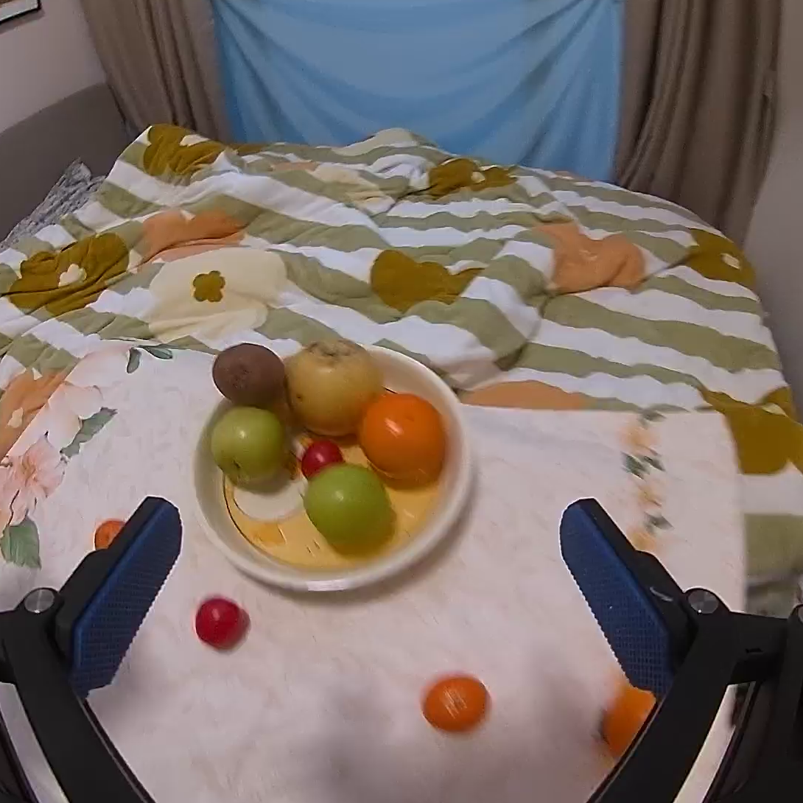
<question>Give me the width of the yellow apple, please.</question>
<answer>0.067 meters</answer>
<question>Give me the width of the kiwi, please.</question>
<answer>0.051 meters</answer>
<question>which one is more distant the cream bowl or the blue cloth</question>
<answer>the blue cloth</answer>
